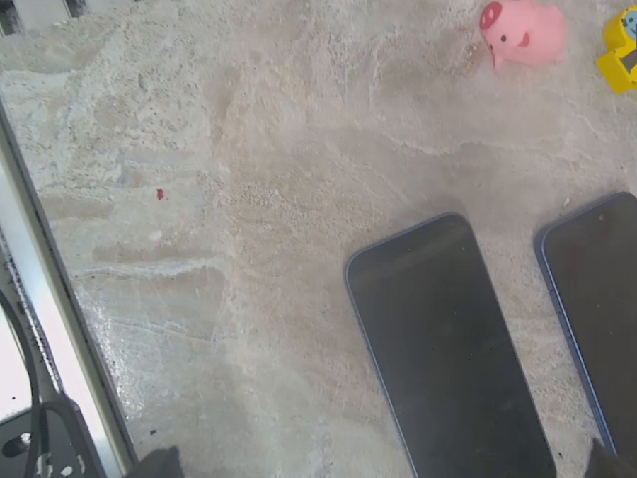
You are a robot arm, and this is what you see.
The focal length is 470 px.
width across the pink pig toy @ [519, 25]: 4.3 cm
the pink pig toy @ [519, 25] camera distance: 24.0 cm
